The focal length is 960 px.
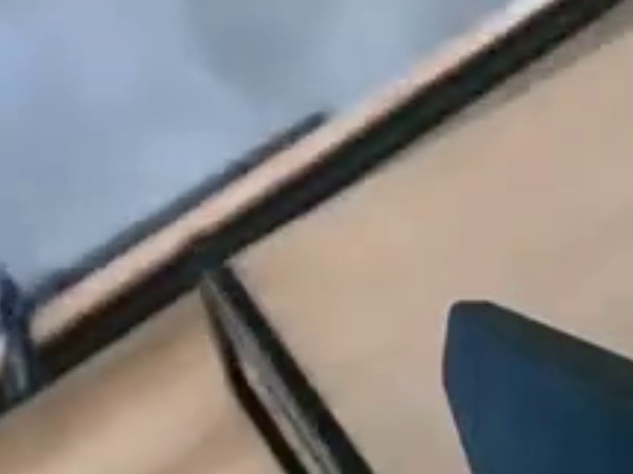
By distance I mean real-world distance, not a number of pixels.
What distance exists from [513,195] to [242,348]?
13.0 cm

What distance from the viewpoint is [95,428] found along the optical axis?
0.533 meters

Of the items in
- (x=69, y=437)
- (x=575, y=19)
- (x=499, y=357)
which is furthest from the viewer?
(x=575, y=19)

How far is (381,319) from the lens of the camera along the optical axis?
40.5cm

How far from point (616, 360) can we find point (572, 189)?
342mm

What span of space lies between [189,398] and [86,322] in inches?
2.95

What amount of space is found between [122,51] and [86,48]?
2.63 inches

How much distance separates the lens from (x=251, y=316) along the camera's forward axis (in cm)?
40.5

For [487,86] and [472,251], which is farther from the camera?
[487,86]

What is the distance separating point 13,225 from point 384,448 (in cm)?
121.7

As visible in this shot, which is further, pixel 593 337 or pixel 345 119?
pixel 345 119

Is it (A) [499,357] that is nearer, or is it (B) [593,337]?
(A) [499,357]

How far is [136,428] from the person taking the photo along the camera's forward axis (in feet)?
1.749

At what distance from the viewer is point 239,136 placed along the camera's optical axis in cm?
154.6

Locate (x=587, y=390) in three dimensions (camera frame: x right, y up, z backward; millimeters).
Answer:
(22, -13, -89)

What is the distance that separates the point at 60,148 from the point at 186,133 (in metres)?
0.215

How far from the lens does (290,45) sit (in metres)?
1.634

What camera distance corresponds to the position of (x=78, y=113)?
1580 mm

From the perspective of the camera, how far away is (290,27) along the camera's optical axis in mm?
1651

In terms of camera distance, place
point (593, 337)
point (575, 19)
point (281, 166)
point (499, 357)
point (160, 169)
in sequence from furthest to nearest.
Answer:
point (160, 169)
point (575, 19)
point (281, 166)
point (593, 337)
point (499, 357)

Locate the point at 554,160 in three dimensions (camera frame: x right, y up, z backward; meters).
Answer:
(0.097, 0.033, -0.436)

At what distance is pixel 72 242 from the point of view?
57.55 inches

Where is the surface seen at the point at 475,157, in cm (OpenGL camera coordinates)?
(6.5, 3.5, -43.7)
